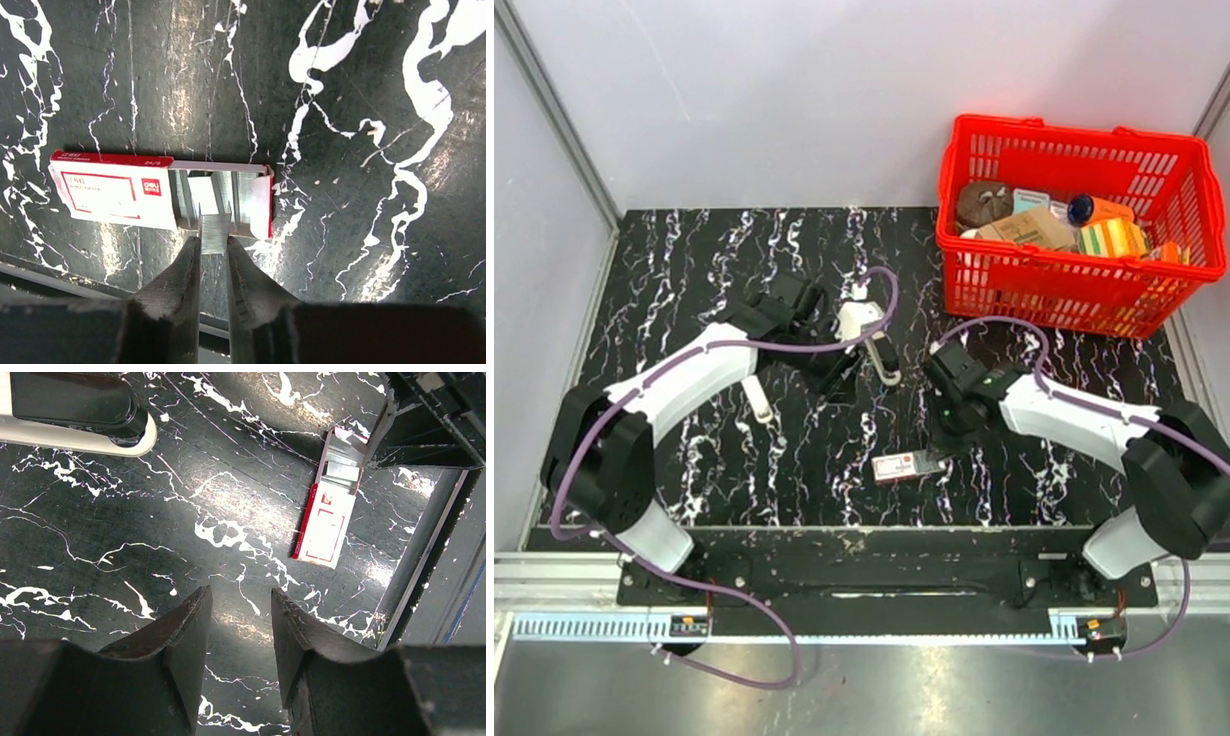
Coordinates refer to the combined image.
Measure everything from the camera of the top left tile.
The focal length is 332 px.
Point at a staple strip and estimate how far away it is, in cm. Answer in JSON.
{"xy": [216, 228], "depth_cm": 14.8}
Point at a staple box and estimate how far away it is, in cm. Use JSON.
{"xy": [116, 194], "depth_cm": 17.5}
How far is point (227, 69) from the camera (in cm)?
13.5
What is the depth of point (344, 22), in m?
0.115
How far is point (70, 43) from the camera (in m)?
0.146
